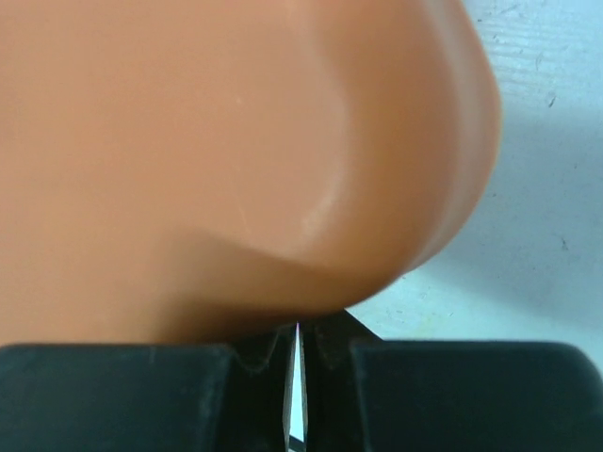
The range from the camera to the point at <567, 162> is 16 cm.
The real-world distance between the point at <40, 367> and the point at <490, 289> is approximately 19 cm.
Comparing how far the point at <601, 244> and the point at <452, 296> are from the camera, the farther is the point at <452, 296>.
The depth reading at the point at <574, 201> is 16 cm.
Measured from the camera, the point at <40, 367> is 3 cm away.
